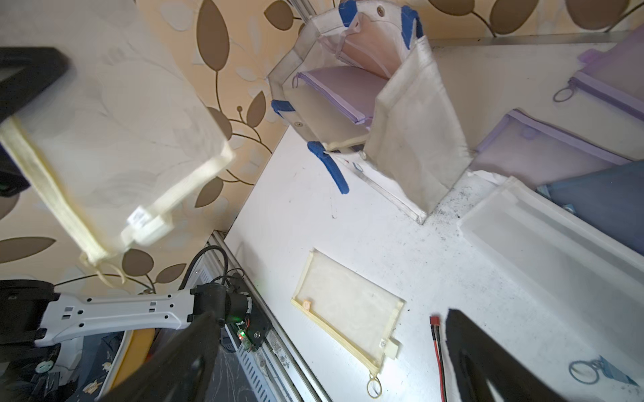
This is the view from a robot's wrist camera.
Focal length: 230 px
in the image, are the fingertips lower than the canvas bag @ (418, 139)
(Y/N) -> Y
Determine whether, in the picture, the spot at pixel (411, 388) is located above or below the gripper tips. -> below
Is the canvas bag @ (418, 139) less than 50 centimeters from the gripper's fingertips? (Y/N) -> Y
